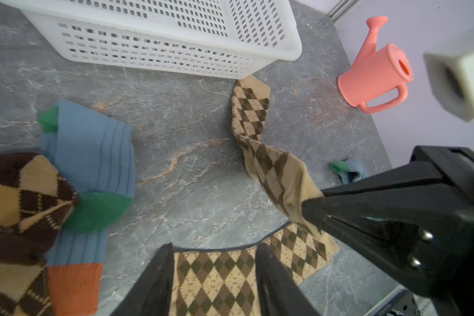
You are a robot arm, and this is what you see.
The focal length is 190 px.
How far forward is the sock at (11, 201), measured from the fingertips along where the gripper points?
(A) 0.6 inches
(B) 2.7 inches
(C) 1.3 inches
(B)
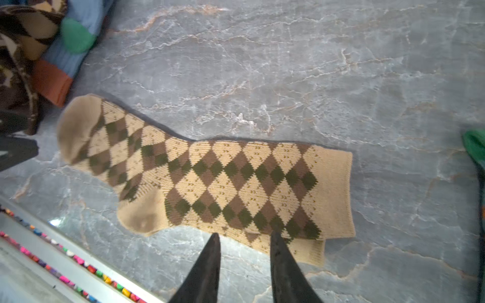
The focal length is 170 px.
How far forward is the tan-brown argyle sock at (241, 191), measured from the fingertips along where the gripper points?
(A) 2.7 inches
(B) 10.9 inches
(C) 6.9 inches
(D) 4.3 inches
(A)
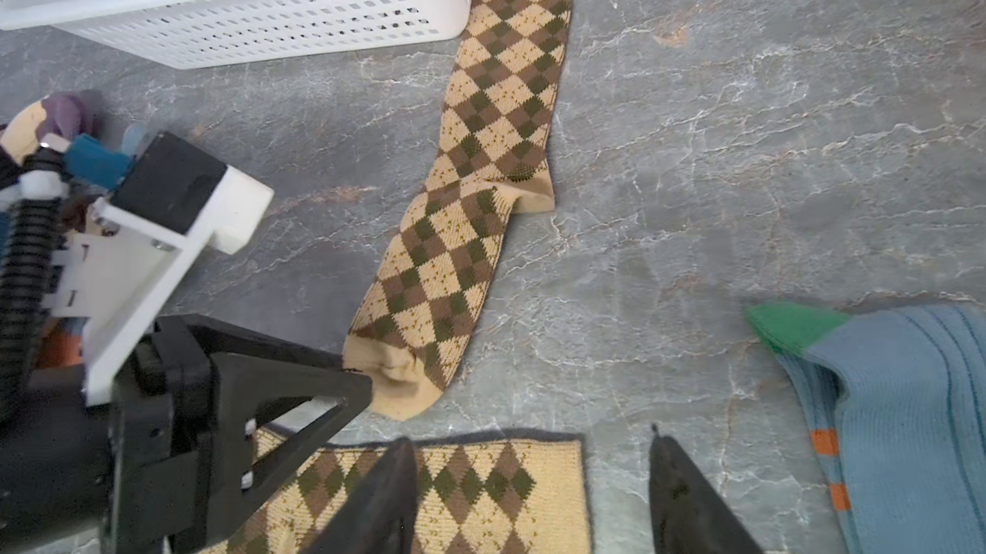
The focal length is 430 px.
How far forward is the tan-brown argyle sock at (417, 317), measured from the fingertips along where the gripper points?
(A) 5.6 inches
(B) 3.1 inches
(A)
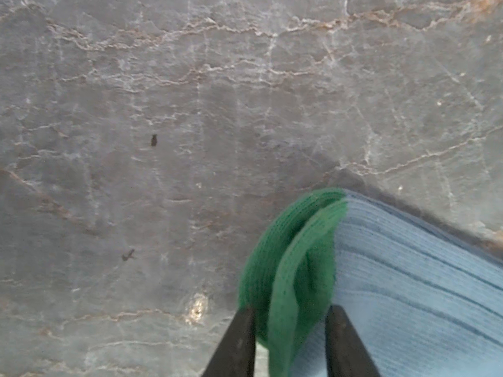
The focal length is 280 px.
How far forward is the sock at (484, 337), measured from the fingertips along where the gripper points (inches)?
0.6 inches
